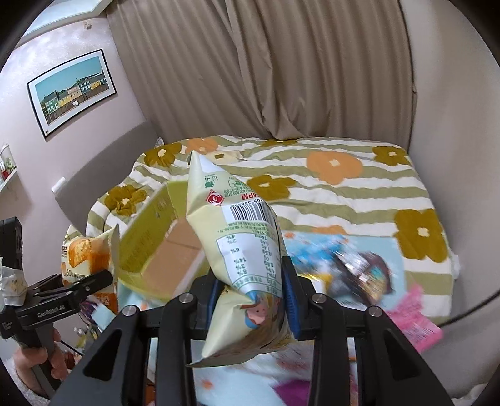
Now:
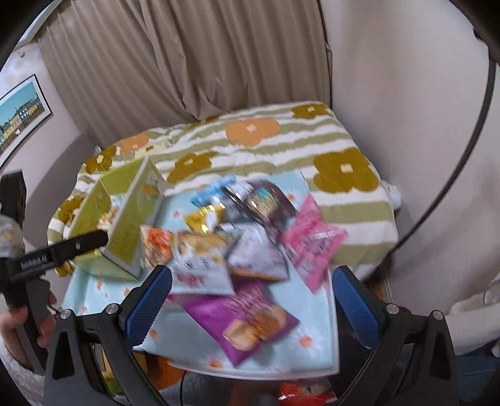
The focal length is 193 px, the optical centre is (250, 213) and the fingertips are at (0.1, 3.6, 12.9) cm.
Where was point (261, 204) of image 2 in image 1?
[374, 285]
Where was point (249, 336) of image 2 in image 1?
out of view
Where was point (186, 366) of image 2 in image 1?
out of view
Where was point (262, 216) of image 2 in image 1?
[371, 299]
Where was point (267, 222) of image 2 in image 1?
[374, 305]
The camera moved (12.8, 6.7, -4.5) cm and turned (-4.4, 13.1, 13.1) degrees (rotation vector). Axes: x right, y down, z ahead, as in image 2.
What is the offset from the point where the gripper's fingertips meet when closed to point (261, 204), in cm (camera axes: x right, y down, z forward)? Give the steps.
Same point in image 1: (374, 285)
Lens distortion: too large to triangulate
Depth ~ 32.3 cm
Right of the camera = (x - centre x) * depth / focal length = (261 - 250) * 32.3 / 193 = 1.8 cm
Down from the camera = (y - centre y) * depth / focal length = (204 - 213) * 32.3 / 193 = -1.5 cm
Offset = (right, down, depth) - fingertips = (1.8, -1.5, 32.3) - (0.1, 3.6, 12.9) = (1.7, -5.1, 19.4) cm
Between the fingers? no
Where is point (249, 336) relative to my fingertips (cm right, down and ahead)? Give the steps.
Same point in image 1: out of view, so can't triangulate
Depth ~ 20.4 cm
Right of the camera ~ -0.1 cm
Down from the camera ~ 15.2 cm
Offset = (right, down, depth) - fingertips = (-0.1, 15.2, 20.4) - (0.1, 3.6, 12.9) = (-0.2, 11.6, 7.5) cm
Between the fingers? no
